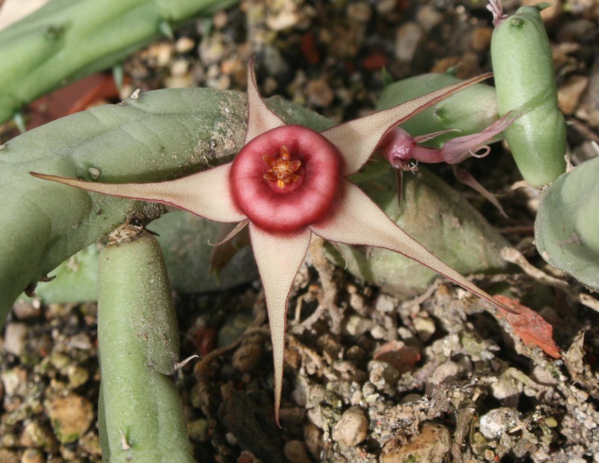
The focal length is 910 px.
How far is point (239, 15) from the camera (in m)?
0.278
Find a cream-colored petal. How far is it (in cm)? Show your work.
Position in the image: (174, 192)
Edge pixels: (31, 172), (231, 199)
Span in the image = sqrt((231 - 31)^2 + (199 - 172)^2) = 202 px
Real span ≈ 3.6 cm
Depth = focal length * real span / span in the image = 910 * 3.6 / 202 = 16.2 cm
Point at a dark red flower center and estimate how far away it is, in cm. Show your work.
Position in the image: (287, 179)
Edge pixels: (237, 204), (338, 150)
Span in the image = sqrt((338 - 237)^2 + (204 - 150)^2) = 115 px
Real span ≈ 2.0 cm
Depth = focal length * real span / span in the image = 910 * 2.0 / 115 = 15.8 cm
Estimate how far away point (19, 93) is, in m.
0.200
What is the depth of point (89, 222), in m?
0.163
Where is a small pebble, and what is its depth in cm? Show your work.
Position in the image: (70, 416)
Edge pixels: (64, 397), (76, 440)
Span in the image = sqrt((76 - 64)^2 + (440 - 397)^2) = 45 px
Real span ≈ 1.1 cm
Depth = focal length * real span / span in the image = 910 * 1.1 / 45 = 22.2 cm
